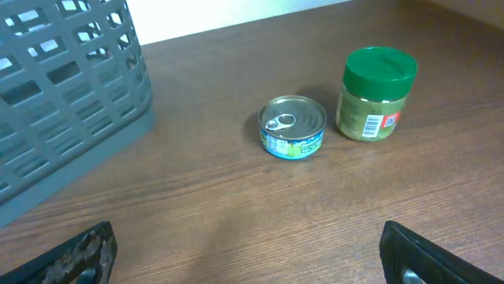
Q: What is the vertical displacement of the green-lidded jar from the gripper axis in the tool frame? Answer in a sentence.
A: On the wrist cam picture, the green-lidded jar is away from where the fingers aim, vertically, by 10 mm up.
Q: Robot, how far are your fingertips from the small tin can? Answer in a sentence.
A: The distance separating the small tin can from the fingertips is 196 mm.
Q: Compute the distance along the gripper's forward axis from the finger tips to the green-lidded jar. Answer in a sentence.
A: Along the gripper's pointing direction, the green-lidded jar lies ahead of the fingertips by 171 mm.
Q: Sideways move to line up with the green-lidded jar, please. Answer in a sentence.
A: To line the gripper up with the green-lidded jar, it needs to move 122 mm to the right.
